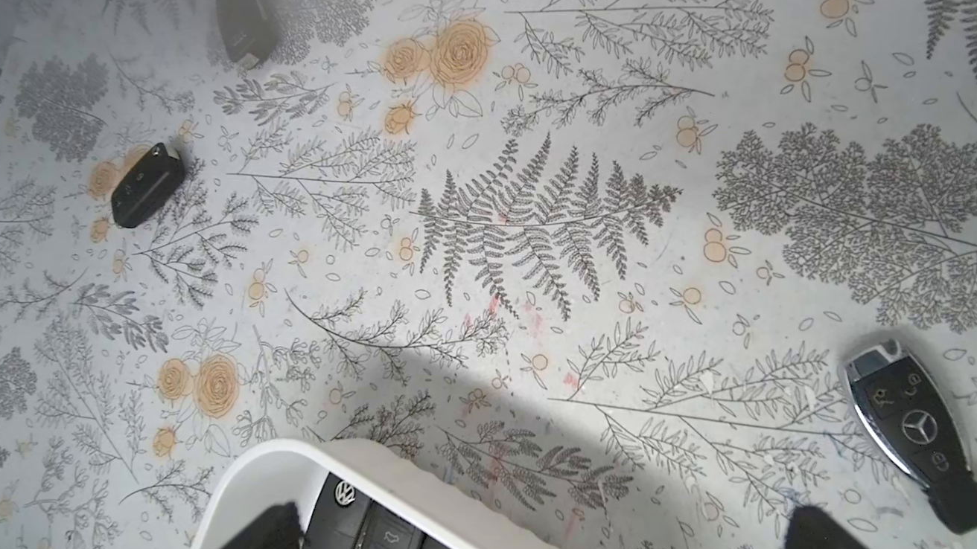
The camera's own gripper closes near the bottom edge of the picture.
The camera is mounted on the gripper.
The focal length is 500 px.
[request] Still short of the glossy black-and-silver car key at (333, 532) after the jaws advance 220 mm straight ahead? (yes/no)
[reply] No
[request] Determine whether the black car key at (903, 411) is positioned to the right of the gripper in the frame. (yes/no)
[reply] Yes
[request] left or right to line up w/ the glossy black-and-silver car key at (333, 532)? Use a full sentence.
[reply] The side of the gripper that the glossy black-and-silver car key at (333, 532) is on is the left.
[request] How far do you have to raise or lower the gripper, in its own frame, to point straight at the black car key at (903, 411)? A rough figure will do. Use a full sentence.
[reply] The gripper's vertical error to the black car key at (903, 411), expressed in its own frame, is 0.06 m down.
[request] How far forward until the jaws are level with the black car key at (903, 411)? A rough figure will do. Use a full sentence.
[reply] The black car key at (903, 411) lies ahead of the gripper tips, along the gripper axis, by 0.10 m.
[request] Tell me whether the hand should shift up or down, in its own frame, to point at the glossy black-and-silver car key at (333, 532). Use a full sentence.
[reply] In the gripper's own frame, the vertical direction toward the glossy black-and-silver car key at (333, 532) is down.
